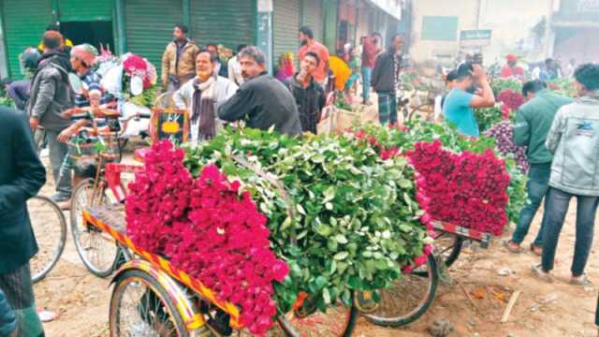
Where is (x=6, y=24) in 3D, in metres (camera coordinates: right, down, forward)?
(-7.35, -3.60, 11.95)

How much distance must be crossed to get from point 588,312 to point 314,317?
8.51ft

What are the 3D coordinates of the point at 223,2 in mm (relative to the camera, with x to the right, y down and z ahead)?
(-1651, -3596, 10328)

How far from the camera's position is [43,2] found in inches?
444

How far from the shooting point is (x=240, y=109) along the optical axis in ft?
14.0

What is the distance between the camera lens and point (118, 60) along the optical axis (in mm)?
9312

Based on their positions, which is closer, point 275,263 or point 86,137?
point 275,263

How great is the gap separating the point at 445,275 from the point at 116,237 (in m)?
2.75

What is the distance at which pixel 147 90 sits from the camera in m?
8.73

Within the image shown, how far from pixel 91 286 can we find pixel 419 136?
10.9ft

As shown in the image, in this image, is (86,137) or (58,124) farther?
(58,124)

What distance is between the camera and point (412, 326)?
13.0 ft

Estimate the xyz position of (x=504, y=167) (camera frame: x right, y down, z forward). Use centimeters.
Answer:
(171, -1, 398)

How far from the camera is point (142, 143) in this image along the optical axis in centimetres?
988

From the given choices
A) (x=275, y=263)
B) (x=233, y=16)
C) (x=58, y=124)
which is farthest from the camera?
(x=233, y=16)

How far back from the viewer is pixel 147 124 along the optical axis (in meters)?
8.09

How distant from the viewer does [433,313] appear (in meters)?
4.21

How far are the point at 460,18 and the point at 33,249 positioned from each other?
38.4 metres

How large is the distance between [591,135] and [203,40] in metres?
8.24

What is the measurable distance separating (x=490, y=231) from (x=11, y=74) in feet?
41.5

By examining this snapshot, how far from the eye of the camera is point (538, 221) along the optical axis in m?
6.91

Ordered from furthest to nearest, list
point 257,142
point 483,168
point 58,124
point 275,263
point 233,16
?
point 233,16
point 58,124
point 483,168
point 257,142
point 275,263

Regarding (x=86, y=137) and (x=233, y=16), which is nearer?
(x=86, y=137)
